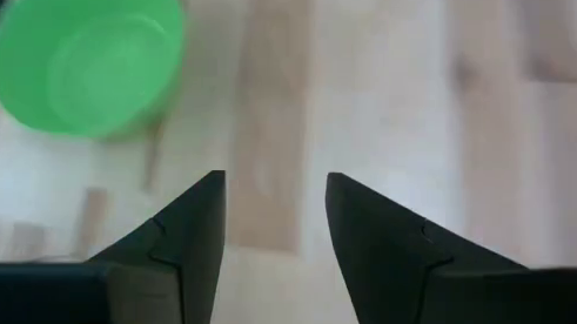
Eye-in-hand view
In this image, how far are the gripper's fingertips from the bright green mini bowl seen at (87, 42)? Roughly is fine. Roughly 21 centimetres
